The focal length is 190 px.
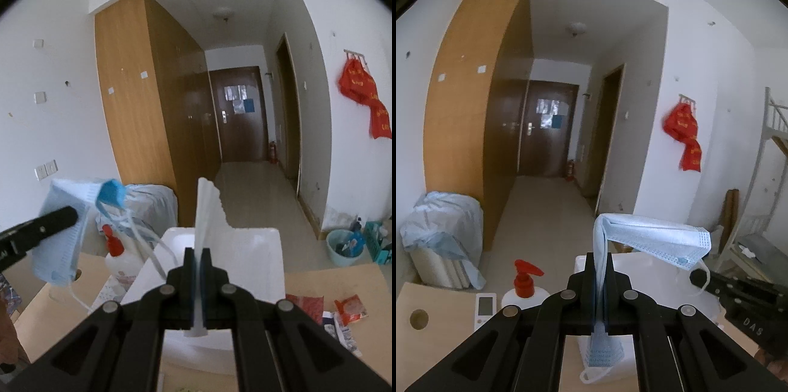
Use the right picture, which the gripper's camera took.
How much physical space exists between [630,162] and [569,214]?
1153 millimetres

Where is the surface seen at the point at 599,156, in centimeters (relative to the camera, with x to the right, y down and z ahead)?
(11.0, -60.5, 278.9)

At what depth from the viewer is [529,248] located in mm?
1654

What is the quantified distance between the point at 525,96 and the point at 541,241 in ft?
9.45

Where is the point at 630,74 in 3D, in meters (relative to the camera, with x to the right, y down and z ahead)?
(0.405, -1.356, 1.704)

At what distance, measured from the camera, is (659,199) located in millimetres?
1620

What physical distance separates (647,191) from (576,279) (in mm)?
1545

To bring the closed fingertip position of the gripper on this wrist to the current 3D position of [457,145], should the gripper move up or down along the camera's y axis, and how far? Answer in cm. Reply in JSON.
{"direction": "up", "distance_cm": 44.3}

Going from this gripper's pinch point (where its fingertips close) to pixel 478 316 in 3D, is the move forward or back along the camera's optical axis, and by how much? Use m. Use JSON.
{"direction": "forward", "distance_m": 0.129}

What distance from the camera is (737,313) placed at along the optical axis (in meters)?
0.09

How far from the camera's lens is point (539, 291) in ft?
0.75

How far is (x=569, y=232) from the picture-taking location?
2.06 meters

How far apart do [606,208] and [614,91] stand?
1693mm

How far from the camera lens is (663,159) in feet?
4.85

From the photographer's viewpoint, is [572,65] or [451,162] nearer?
[451,162]

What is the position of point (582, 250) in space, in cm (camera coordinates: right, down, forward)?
(-9.8, 53.2, 177.5)

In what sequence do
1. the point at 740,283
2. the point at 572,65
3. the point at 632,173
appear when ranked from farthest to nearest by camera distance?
the point at 572,65 → the point at 632,173 → the point at 740,283

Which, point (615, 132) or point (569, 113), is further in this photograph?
point (569, 113)

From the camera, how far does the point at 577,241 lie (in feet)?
6.23

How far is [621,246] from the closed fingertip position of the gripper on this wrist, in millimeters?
1728

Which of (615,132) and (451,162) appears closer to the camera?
(451,162)

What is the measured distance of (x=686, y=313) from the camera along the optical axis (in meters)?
0.06

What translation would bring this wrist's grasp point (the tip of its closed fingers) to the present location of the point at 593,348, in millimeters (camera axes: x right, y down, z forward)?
(-3, 33, -56)

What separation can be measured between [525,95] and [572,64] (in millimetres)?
1167

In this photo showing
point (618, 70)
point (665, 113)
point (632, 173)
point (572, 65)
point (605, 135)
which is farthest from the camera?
point (572, 65)

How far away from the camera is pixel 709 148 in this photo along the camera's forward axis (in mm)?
1576

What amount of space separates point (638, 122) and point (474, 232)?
164.3 cm
